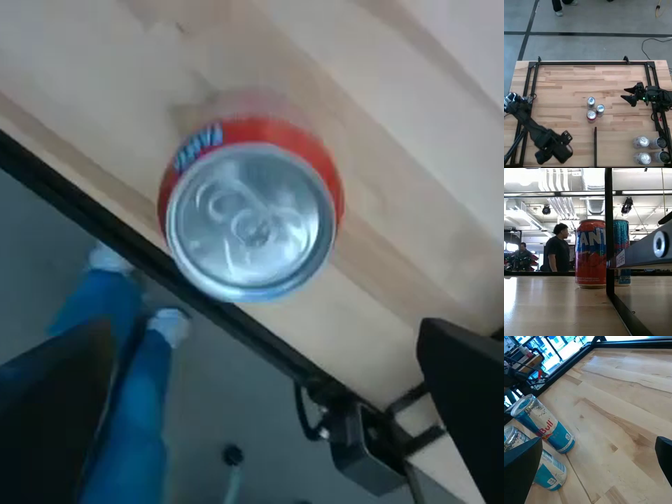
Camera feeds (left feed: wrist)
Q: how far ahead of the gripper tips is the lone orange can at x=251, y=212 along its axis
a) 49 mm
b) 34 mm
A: a) 49 mm
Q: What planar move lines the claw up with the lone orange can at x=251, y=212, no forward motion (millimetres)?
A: left 2 mm; up 18 mm
